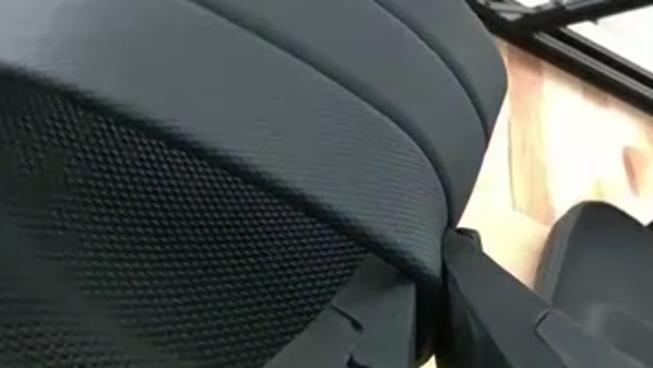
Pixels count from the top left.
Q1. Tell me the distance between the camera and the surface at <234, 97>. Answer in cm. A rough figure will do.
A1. The surface at <234, 97> sits about 9 centimeters away.

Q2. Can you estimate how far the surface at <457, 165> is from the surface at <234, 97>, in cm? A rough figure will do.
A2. It's about 4 centimeters.

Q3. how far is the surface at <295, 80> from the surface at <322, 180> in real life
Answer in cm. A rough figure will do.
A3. It comes to 2 centimeters.

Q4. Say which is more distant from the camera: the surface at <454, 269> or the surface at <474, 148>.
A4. The surface at <474, 148>, by depth.

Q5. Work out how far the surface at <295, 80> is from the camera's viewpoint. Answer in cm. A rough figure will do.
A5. Somewhere near 10 centimeters.

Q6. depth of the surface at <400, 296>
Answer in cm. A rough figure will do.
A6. I'd estimate 8 centimeters.

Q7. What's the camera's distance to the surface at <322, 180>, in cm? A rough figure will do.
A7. Looks like 9 centimeters.

